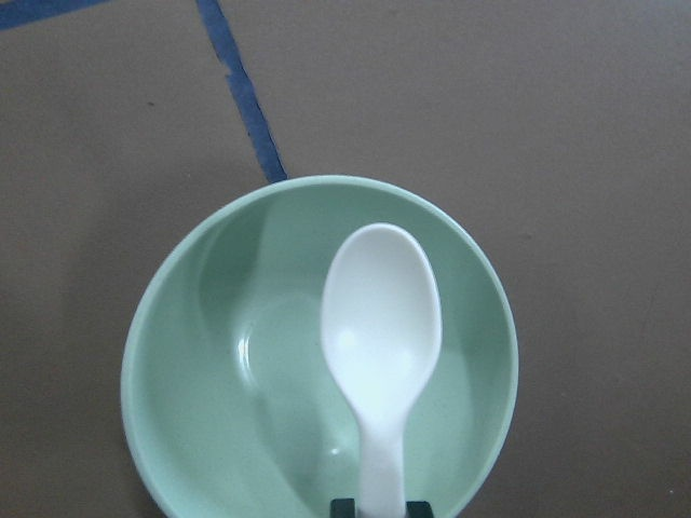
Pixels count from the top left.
Operator: In this picture, how far from the camera is pixel (543, 32)?
A. 110 mm B. 242 mm C. 1169 mm D. 531 mm
Robot: B
Operator: Need depth of pixel (650, 62) from the camera.
A. 428 mm B. 716 mm C. 154 mm D. 256 mm
Robot: D
Operator: Tell me which of pixel (90, 365) and pixel (647, 420) sits nearer to the lens.
A. pixel (647, 420) B. pixel (90, 365)
Robot: B
Operator: Say the depth of pixel (637, 19).
A. 383 mm B. 254 mm
Robot: B
Operator: How far does pixel (170, 246) lie from the point of view of this shot?
A. 43 mm B. 20 mm C. 206 mm D. 94 mm
Robot: C
Operator: Length of the straight line joining pixel (543, 32) and pixel (650, 62)?
A. 190 mm B. 110 mm C. 63 mm
Robot: C
Operator: How much distance separates the camera from pixel (585, 258)?
A. 1767 mm B. 920 mm C. 249 mm D. 478 mm
Robot: C
